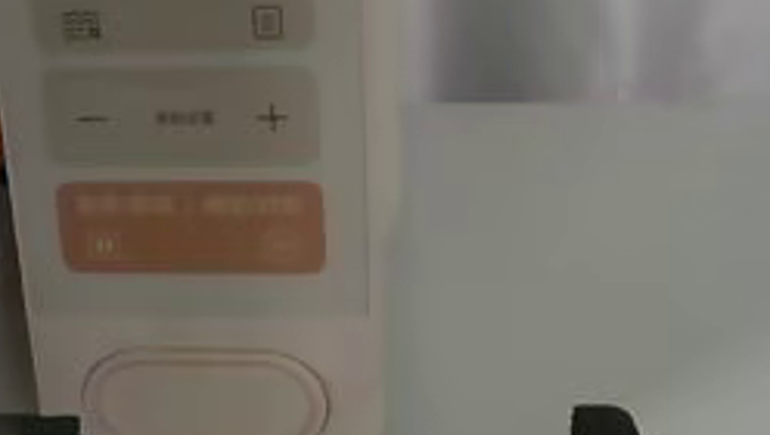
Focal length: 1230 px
What depth does the camera see the button at? (in centimeters) Number only.
28.6
Find the depth of the orange key. (in centimeters) Number only.
26.9
What is the longest dimension of the orange key? (in centimeters) Number only.
5.9
